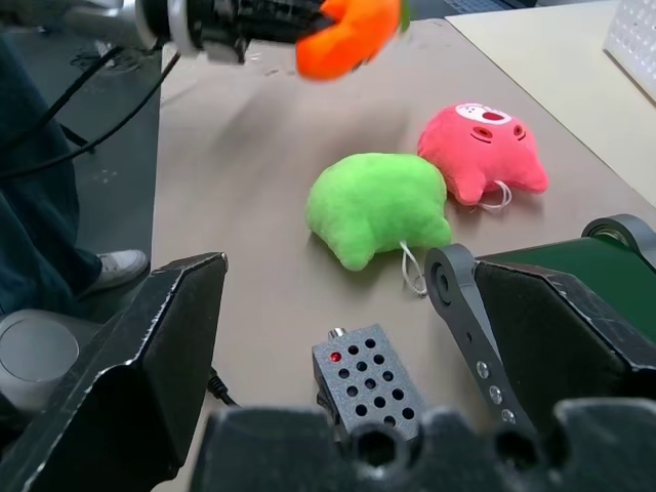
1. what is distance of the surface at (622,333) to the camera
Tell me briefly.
Measured from the camera, the surface at (622,333) is 6.2cm away.
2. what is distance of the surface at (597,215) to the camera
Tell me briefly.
Measured from the camera, the surface at (597,215) is 30.5cm away.
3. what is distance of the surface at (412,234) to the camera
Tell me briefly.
Measured from the camera, the surface at (412,234) is 25.9cm away.
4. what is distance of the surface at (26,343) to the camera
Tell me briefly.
Measured from the camera, the surface at (26,343) is 31.3cm away.
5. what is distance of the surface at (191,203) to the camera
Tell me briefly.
Measured from the camera, the surface at (191,203) is 32.2cm away.
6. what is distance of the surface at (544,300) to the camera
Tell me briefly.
Measured from the camera, the surface at (544,300) is 7.3cm away.
